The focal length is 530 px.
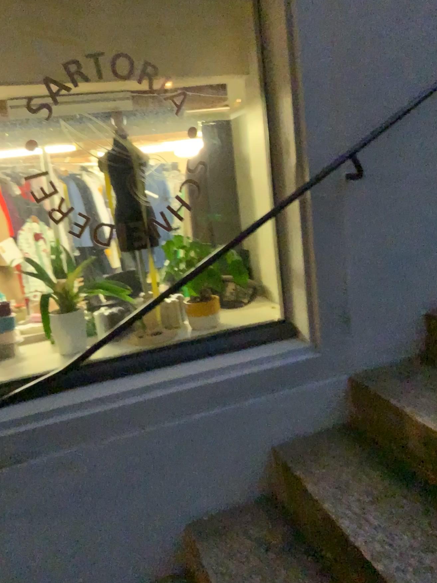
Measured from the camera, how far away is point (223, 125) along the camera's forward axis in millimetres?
2647

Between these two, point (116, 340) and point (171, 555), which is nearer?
point (171, 555)

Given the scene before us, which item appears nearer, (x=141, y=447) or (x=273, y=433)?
(x=141, y=447)

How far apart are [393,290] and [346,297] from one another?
0.19m

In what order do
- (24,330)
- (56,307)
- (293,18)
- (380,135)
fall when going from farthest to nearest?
(24,330)
(56,307)
(380,135)
(293,18)

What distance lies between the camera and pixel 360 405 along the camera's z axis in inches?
73.1

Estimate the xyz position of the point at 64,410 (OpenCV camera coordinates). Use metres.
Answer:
(-0.46, 0.36, 1.60)

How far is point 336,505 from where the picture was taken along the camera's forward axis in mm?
1481

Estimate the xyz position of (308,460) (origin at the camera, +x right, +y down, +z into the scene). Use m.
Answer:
(0.29, 0.54, 1.73)

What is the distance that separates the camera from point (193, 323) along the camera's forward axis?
2049 mm

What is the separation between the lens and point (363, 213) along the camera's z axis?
70.4 inches

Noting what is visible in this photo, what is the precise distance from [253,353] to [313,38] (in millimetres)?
1036

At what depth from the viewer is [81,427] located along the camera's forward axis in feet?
5.25

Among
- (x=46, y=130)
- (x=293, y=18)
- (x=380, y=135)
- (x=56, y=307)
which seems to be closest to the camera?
(x=293, y=18)

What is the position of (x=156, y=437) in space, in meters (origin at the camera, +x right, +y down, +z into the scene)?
(-0.19, 0.46, 1.68)

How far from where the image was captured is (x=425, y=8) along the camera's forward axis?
5.65 feet

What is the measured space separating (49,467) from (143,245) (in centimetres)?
76

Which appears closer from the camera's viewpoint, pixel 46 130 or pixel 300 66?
pixel 300 66

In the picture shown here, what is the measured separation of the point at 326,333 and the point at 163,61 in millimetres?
1160

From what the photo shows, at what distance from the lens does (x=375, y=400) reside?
5.80 ft

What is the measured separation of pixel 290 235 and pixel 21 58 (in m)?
1.16

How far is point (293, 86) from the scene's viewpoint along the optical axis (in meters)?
1.67

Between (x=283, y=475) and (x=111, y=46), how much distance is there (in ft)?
5.20
